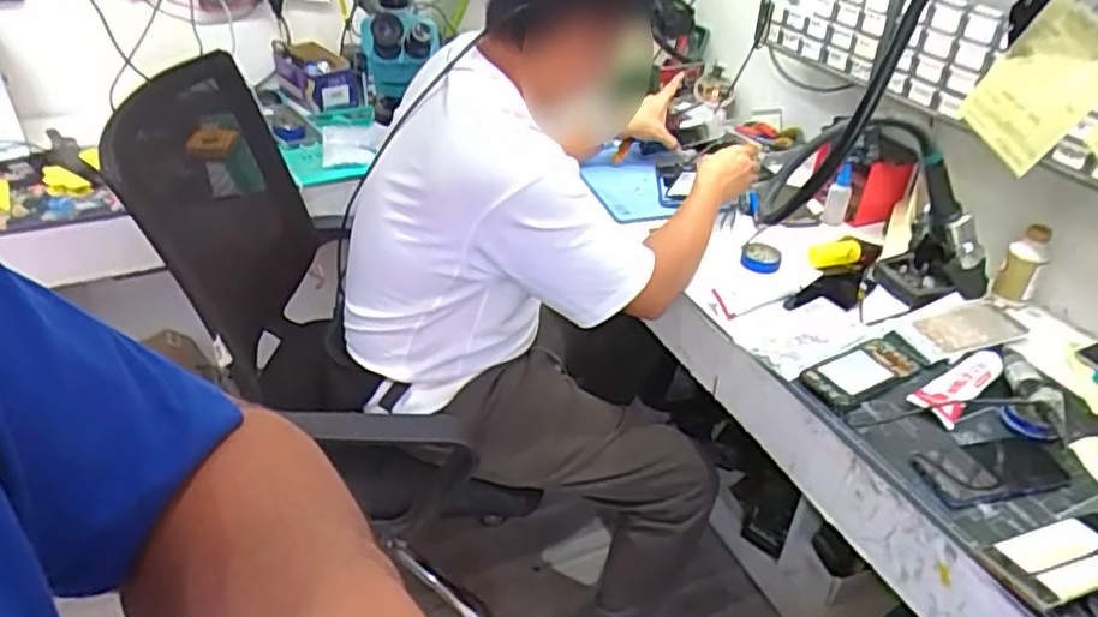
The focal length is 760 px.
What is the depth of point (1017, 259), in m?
1.075
